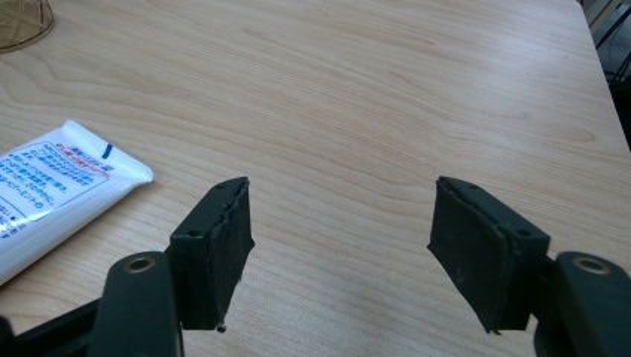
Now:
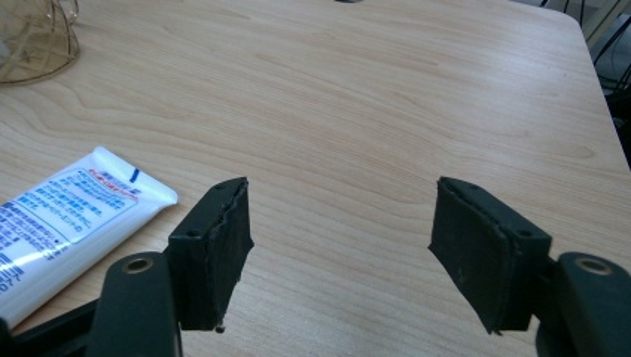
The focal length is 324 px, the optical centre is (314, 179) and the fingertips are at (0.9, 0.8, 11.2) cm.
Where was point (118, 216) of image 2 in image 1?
[85, 193]
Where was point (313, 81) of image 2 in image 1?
[303, 57]
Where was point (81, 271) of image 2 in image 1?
[43, 251]
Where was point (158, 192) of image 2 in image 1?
[132, 169]
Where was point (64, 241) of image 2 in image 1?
[22, 218]
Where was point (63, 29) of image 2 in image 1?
out of view
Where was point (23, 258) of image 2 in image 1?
out of view
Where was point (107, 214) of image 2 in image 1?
[73, 191]
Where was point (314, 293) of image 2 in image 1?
[297, 277]
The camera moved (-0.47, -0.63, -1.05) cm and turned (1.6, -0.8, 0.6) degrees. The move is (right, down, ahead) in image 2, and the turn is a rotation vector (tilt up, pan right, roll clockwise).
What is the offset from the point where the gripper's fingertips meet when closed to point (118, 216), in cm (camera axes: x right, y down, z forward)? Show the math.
In image 1: (85, 193)
Lens distortion: small
Without the rotation = (85, 193) rotated by (-1.6, 0.8, -0.6) degrees = (92, 204)
Parallax in x = 92 − 118 = -26 px
Pixels from centre = 92 − 314 = -222 px
Depth = (focal length × move right − pixels from centre × move ahead) / parallax = (324 × (-0.47) − (-222) × (-1.05)) / (-26) = (-152.28 − 233.1) / (-26) = -385.38 / (-26) = 14.8 cm
Right of the camera = (x − centre x) × depth / focal length = (118 − 314) × 14.8 / 324 = -9.0 cm
Down from the camera = (y − centre y) × depth / focal length = (216 − 179) × 14.8 / 324 = 1.7 cm
Offset = (right, down, depth) − fingertips = (-9.0, 1.7, 14.8) − (0.9, 0.8, 11.2) = (-9.9, 0.9, 3.6) cm
Between the fingers? no
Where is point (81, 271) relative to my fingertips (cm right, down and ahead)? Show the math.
In image 1: (43, 251)
Lens distortion: small
Without the rotation = (43, 251) rotated by (-1.6, 0.8, -0.6) degrees = (50, 262)
Parallax in x = 50 − 81 = -31 px
Pixels from centre = 50 − 314 = -264 px
Depth = (focal length × move right − pixels from centre × move ahead) / parallax = (324 × (-0.47) − (-264) × (-1.05)) / (-31) = (-152.28 − 277.2) / (-31) = -429.48 / (-31) = 13.9 cm
Right of the camera = (x − centre x) × depth / focal length = (81 − 314) × 13.9 / 324 = -10.0 cm
Down from the camera = (y − centre y) × depth / focal length = (271 − 179) × 13.9 / 324 = 3.9 cm
Offset = (right, down, depth) − fingertips = (-10.0, 3.9, 13.9) − (0.9, 0.8, 11.2) = (-10.9, 3.1, 2.7) cm
Between the fingers? no
